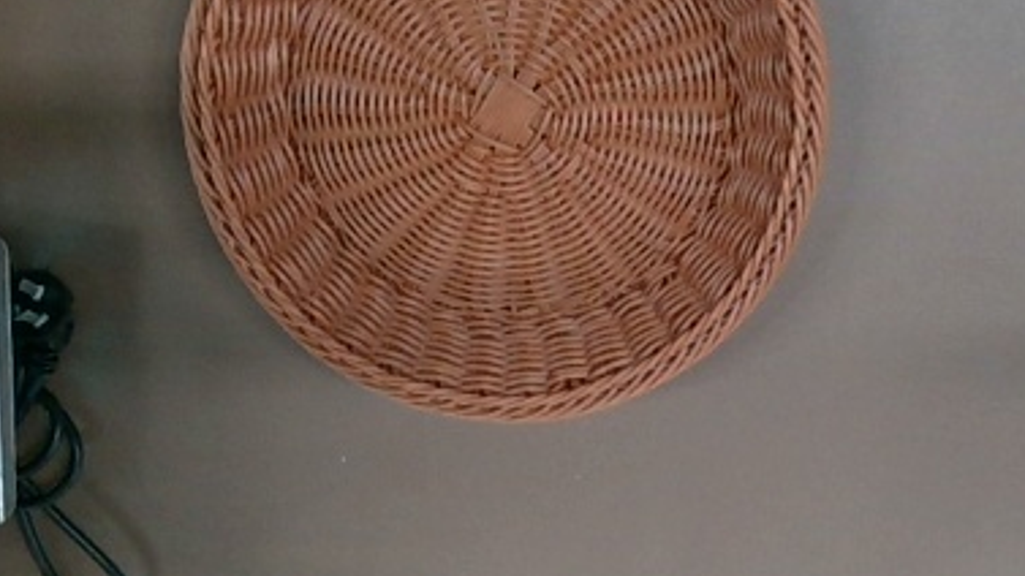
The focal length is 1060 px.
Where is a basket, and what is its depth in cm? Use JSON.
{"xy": [504, 55], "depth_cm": 50.8}
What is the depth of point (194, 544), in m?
0.632
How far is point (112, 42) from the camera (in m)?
0.524
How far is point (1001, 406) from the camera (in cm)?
58.1
